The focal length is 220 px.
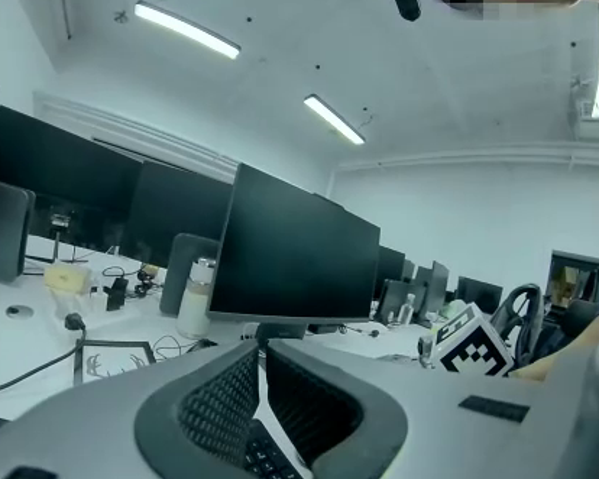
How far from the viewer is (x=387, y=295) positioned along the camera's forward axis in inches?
50.71

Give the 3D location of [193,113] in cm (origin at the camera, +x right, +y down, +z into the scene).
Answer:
(-155.3, -194.1, 276.0)

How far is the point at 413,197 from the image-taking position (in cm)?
348.1

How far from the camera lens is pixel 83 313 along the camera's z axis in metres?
0.314

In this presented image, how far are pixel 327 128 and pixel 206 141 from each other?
2.228 m

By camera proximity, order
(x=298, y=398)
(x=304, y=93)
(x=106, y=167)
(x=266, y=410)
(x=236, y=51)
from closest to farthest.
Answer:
(x=298, y=398) → (x=266, y=410) → (x=106, y=167) → (x=236, y=51) → (x=304, y=93)

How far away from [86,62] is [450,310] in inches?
212.09

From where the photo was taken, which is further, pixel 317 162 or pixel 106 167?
pixel 317 162

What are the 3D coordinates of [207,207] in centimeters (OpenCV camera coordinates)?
(-33.5, -11.8, 74.7)

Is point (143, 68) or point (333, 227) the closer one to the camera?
point (333, 227)

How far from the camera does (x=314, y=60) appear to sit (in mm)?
2421

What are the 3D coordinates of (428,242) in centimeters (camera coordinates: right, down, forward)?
(196.4, 5.0, 317.9)

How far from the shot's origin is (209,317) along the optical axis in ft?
1.236

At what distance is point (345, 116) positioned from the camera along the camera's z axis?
3.482 meters

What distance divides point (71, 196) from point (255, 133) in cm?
342.6

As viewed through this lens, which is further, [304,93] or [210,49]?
[304,93]

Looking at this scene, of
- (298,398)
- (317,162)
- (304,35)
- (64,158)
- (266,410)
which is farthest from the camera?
(317,162)

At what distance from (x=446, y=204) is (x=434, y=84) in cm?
169.7

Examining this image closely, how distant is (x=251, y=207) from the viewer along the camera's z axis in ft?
1.428

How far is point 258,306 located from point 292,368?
0.380 meters

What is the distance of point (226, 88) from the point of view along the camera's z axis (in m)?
3.016

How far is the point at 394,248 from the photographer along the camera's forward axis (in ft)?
11.576

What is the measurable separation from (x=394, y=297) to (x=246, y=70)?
3.397m
